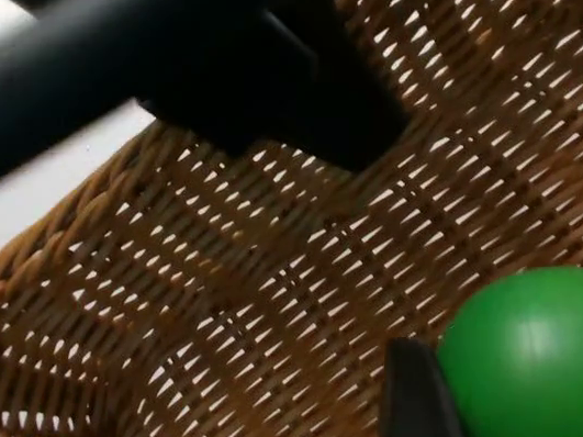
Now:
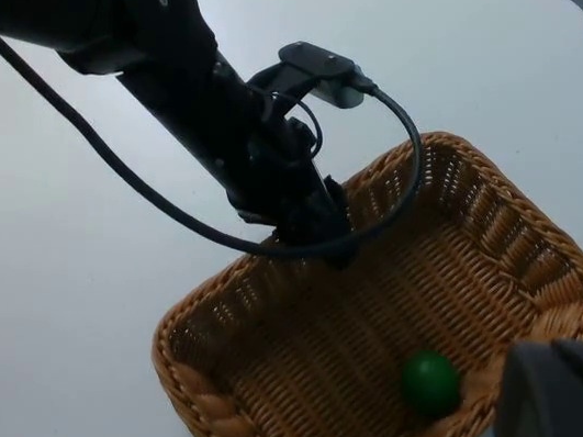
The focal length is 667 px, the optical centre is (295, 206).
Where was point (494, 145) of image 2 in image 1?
out of view
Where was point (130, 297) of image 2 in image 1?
hidden
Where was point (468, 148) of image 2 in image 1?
out of view
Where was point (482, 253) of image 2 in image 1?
out of view
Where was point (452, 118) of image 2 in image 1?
out of view
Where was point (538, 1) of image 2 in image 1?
out of view
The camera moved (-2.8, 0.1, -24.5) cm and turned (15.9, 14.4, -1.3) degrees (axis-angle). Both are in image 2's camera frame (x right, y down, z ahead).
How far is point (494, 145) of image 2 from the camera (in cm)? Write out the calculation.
In image 1: out of view, so can't triangulate
Estimated depth: about 59.6 cm
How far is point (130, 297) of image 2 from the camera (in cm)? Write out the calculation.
In image 1: hidden, so can't triangulate
Estimated depth: about 55.1 cm
